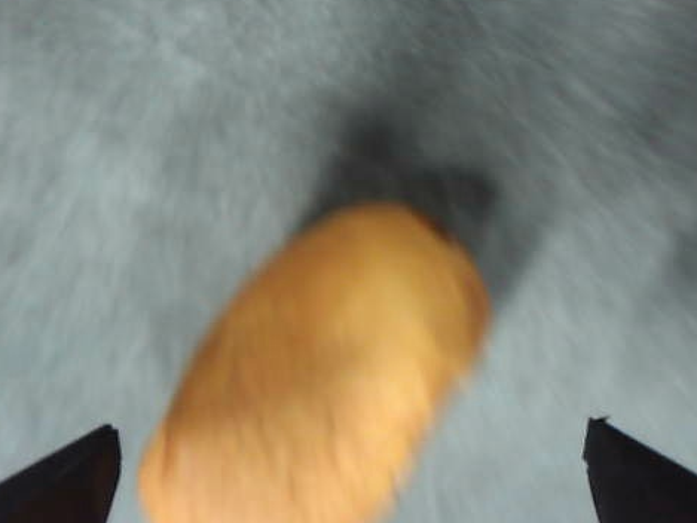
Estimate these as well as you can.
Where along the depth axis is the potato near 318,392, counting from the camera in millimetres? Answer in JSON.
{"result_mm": 122}
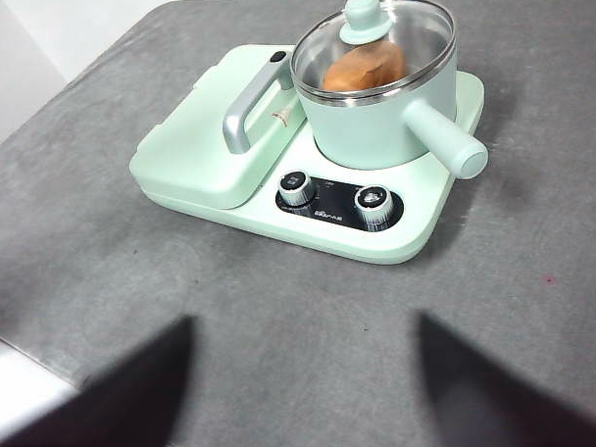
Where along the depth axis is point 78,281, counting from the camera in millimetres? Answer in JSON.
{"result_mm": 550}
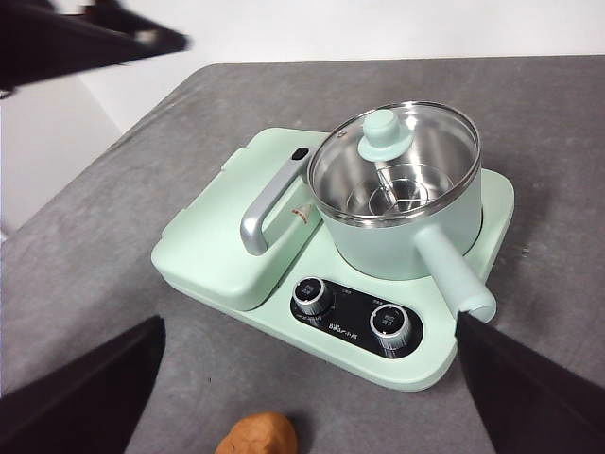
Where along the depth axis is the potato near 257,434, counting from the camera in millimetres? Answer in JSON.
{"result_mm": 363}
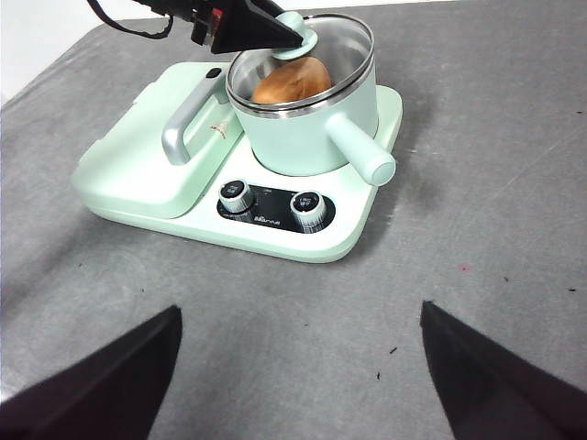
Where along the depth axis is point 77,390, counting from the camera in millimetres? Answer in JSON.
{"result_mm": 77}
